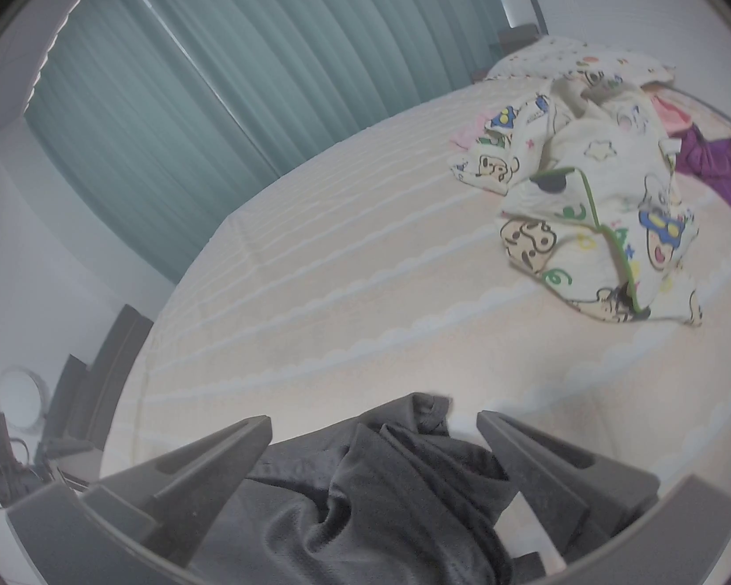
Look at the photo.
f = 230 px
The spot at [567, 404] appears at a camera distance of 95 millimeters.
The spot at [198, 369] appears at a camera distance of 302 millimeters.
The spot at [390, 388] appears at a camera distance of 156 millimeters.
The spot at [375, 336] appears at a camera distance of 192 millimeters.
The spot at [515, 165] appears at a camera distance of 156 millimeters.
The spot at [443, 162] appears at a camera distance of 342 millimeters.
